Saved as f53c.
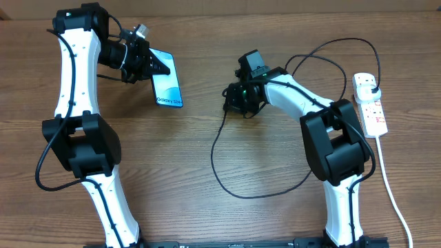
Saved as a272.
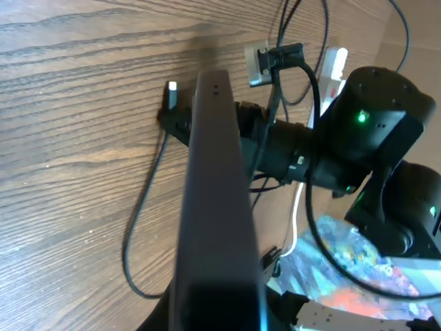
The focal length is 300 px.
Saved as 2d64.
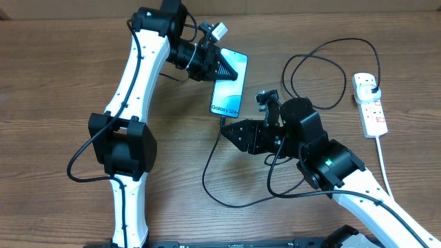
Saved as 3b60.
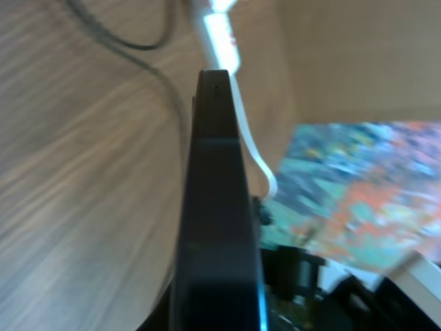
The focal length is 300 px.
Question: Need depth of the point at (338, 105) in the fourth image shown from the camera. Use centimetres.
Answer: about 90.8 cm

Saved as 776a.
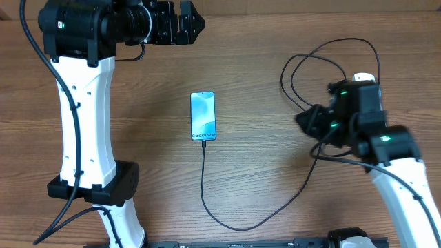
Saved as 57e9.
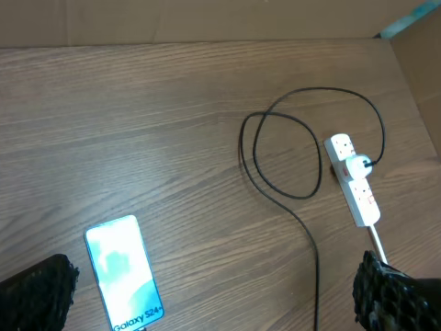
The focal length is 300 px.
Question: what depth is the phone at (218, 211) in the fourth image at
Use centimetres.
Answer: about 6.2 cm

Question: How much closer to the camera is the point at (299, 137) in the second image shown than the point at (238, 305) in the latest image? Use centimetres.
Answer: 21.6 cm

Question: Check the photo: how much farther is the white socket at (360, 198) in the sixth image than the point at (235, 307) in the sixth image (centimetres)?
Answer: about 15.0 cm

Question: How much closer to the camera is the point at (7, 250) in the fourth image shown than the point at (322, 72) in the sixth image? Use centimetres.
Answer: 50.2 cm

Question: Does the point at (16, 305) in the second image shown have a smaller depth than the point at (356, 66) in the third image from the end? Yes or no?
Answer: yes

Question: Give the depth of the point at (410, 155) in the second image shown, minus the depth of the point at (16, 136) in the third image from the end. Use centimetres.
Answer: 64.9 cm

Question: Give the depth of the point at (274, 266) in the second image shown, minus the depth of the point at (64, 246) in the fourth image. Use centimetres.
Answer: 47.5 cm

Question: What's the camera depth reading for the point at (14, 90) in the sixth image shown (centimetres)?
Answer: about 44.3 cm

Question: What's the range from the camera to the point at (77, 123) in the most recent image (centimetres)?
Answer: about 46.9 cm

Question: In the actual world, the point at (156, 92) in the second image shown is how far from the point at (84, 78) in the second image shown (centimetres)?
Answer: about 7.6 cm

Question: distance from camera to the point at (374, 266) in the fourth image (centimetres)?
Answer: about 128.1 cm

